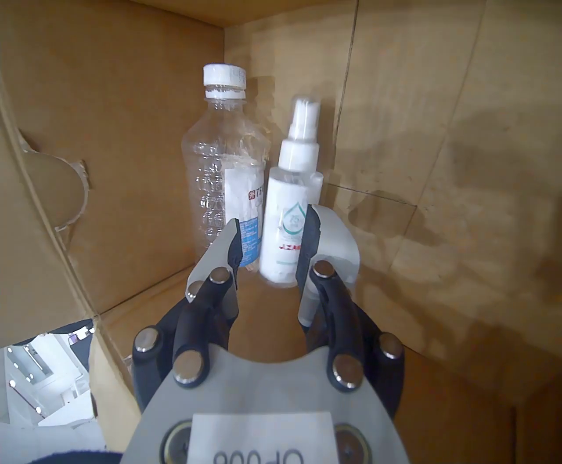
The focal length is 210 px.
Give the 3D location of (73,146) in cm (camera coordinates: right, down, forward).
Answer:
(-12.8, -5.2, 12.8)

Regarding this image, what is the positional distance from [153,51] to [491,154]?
0.213m

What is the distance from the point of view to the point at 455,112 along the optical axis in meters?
0.099

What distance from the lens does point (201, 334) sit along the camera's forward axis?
64 millimetres

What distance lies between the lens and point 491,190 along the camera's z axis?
0.101 m

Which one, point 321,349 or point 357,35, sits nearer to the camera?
point 321,349

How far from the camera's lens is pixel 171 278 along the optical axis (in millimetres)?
213

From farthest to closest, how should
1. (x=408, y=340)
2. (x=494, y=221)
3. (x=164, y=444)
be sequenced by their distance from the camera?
1. (x=408, y=340)
2. (x=494, y=221)
3. (x=164, y=444)

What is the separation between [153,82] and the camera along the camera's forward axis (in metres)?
0.146

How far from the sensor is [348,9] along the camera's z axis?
0.367ft

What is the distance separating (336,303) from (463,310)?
0.388 ft

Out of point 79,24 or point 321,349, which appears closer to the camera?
point 321,349

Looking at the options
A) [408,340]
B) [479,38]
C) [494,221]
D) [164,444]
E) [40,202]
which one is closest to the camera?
[164,444]

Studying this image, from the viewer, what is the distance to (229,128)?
0.506ft

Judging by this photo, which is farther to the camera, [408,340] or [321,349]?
[408,340]

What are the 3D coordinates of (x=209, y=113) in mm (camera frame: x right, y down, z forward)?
(-50, -87, 161)

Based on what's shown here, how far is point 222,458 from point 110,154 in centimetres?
17.6

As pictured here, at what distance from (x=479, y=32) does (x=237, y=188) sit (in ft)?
0.520

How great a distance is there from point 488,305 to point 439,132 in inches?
4.18

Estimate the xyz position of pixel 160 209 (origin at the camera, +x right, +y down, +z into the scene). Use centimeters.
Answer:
(-9.9, -1.5, 18.4)

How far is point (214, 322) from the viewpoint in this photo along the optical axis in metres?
0.071

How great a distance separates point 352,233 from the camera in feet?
0.529

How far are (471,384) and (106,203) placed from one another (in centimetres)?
29.5
